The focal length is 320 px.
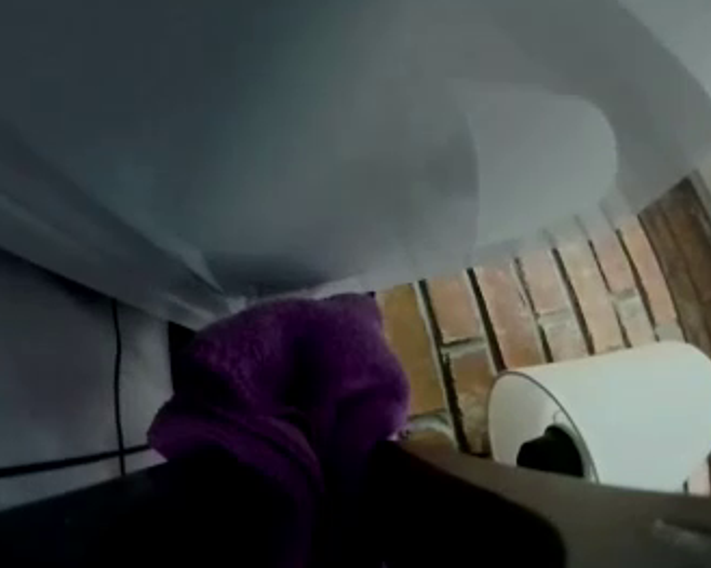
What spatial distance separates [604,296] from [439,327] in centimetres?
22.1

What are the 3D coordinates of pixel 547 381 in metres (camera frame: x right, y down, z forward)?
(0.132, 0.065, 0.206)

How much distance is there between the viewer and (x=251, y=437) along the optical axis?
0.077 m

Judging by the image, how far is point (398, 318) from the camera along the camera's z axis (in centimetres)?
35.3

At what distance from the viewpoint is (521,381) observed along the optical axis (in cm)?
23.5

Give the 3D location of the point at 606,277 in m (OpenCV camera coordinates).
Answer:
(0.320, -0.008, 0.373)

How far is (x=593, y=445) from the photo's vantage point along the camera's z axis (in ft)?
0.539

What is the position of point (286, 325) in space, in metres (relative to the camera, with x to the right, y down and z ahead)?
(-0.020, 0.012, 0.093)

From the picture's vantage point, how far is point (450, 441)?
0.314 meters

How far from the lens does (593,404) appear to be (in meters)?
0.186

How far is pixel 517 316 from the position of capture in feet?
1.169

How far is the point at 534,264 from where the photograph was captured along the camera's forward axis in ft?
1.233

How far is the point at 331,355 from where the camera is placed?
9.4 centimetres
